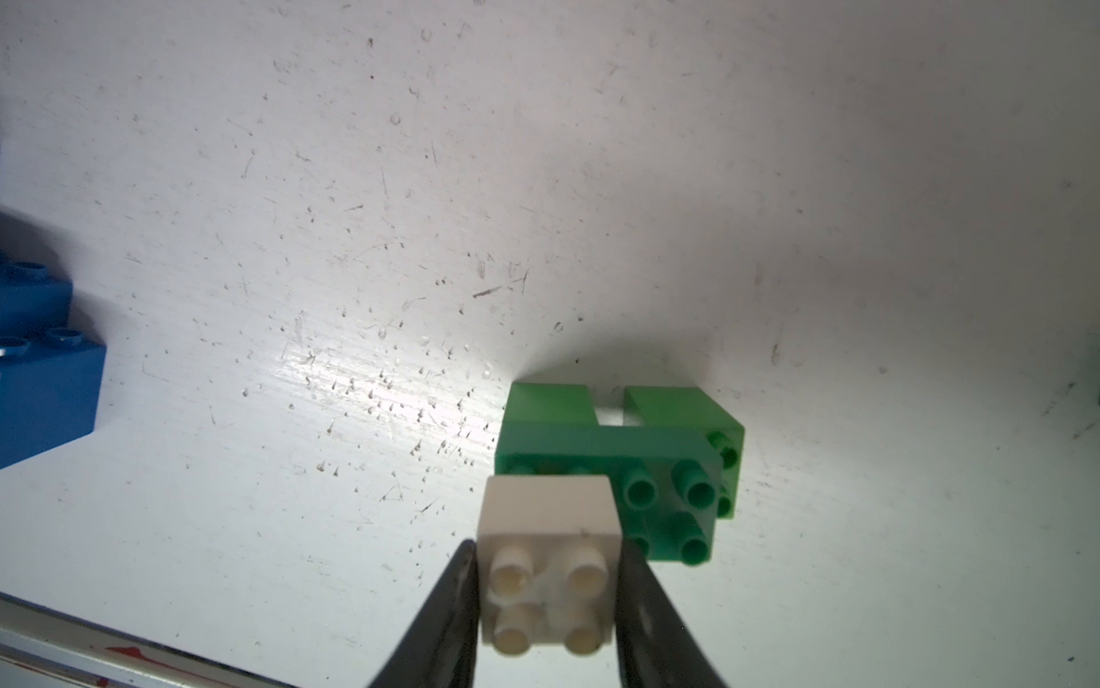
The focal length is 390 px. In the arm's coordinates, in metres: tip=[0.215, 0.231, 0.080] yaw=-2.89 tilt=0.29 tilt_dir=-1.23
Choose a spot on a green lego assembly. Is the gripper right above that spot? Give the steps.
Green lego assembly: pixel (662, 462)
Where the gripper would land: (549, 560)
Error right in the image ≈ 0.032 m
Error up in the image ≈ 0.016 m
Image right, in the arm's axes = (cos(yaw), sin(yaw)) = (cos(-2.89), sin(-2.89)) = (-0.969, -0.249)
Image up, in the arm's axes = (-sin(yaw), cos(yaw)) = (0.249, -0.969)
Move = error right × image right + error up × image up = 0.032 × (-0.969, -0.249) + 0.016 × (0.249, -0.969) = (-0.027, -0.023) m
Goal = tip + move = (0.215, 0.231) + (-0.027, -0.023) = (0.188, 0.208) m
Distance to move = √((-0.027)² + (-0.023)²) = 0.035 m
Lined up (within 0.02 m)? 0.035 ≥ 0.02, so no
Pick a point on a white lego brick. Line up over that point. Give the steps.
White lego brick: pixel (547, 526)
Where the gripper would land: (549, 560)
Error right in the image ≈ 0.000 m
Error up in the image ≈ 0.016 m
Image right, in the arm's axes = (cos(yaw), sin(yaw)) = (cos(-2.89), sin(-2.89)) = (-0.969, -0.249)
Image up, in the arm's axes = (-sin(yaw), cos(yaw)) = (0.249, -0.969)
Move = error right × image right + error up × image up = 0.000 × (-0.969, -0.249) + 0.016 × (0.249, -0.969) = (0.004, -0.016) m
Goal = tip + move = (0.215, 0.231) + (0.004, -0.016) = (0.219, 0.215) m
Distance to move = √(0.004² + (-0.016)²) = 0.016 m
Lined up to begin with (within 0.02 m)? 0.016 < 0.02, so yes
